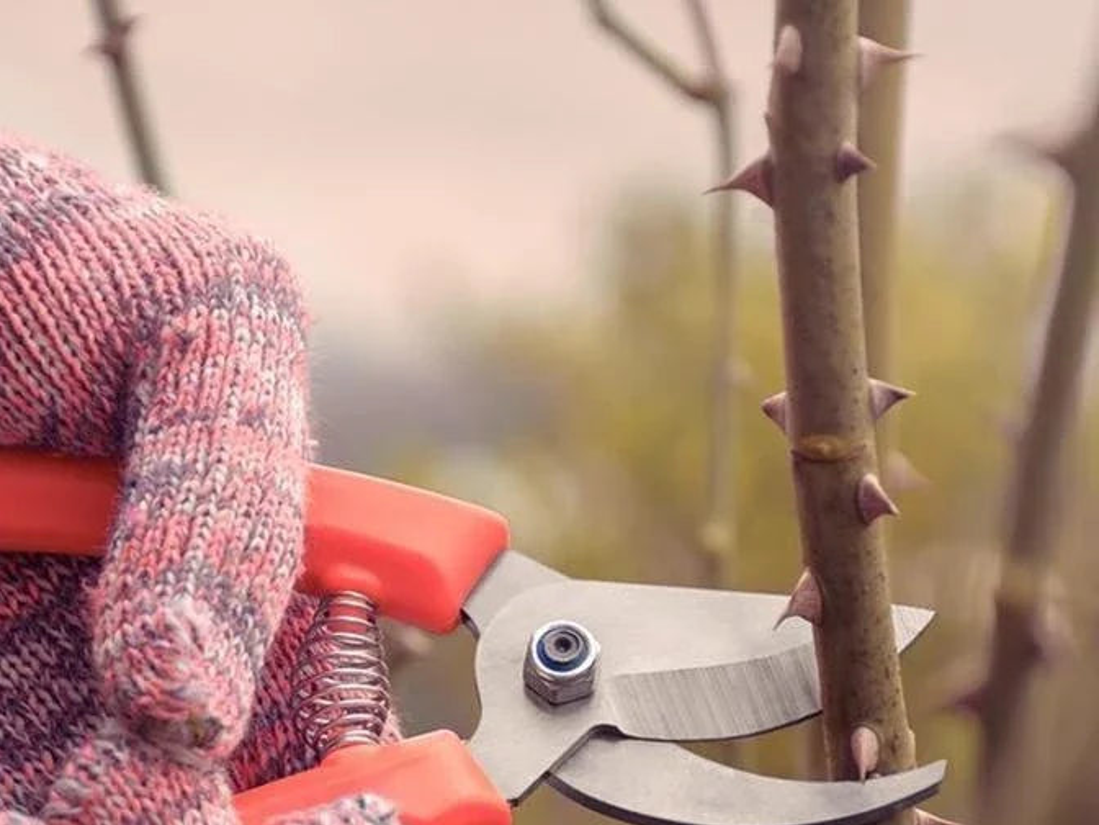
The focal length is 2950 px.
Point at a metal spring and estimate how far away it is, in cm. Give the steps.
Position in the image: (342, 676)
Edge pixels: (337, 748), (349, 591)
Apparent size = √((349 − 337)² + (748 − 591)²) = 157 px
Real size ≈ 2.7 cm
Distance = focal length × real size / apparent size = 2950 × 2.7 / 157 = 50.7 cm
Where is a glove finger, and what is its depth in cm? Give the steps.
Position in the image: (208, 496)
Edge pixels: (174, 742), (237, 241)
Apparent size = √((237 − 174)² + (742 − 241)²) = 505 px
Real size ≈ 8.1 cm
Distance = focal length × real size / apparent size = 2950 × 8.1 / 505 = 47.3 cm
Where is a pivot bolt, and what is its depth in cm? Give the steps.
Position in the image: (561, 662)
Edge pixels: (553, 704), (568, 619)
Apparent size = √((568 − 553)² + (704 − 619)²) = 86 px
Real size ≈ 1.5 cm
Distance = focal length × real size / apparent size = 2950 × 1.5 / 86 = 51.5 cm
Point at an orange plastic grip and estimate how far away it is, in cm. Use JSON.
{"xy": [82, 496], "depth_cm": 49.8}
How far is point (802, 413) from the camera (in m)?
0.48
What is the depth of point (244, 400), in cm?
48.4
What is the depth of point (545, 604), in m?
0.52
